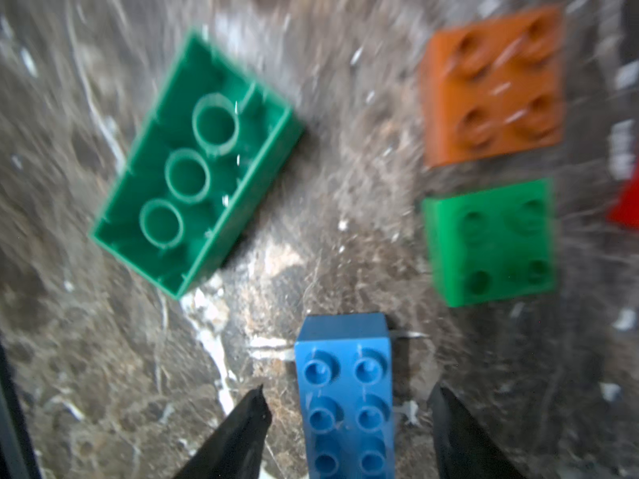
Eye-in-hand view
Robot: what's my move to the blue brick @ (x=342, y=348) in my own frame, on all axes? (Unit: cm)
=> Left by 0.2 cm / up by 2.1 cm / forward by 0.2 cm
How far must I translate sideways so my jaws align with the green brick @ (x=489, y=230)? (Unit: cm)
=> Right by 4.2 cm
Depth of the green brick @ (x=489, y=230) from the viewer? (Unit: cm)
=> 8.0 cm
on the wrist cam picture how far up or down is the green brick @ (x=489, y=230) from where the fingers aim
(Unit: cm)
=> Up by 5.6 cm
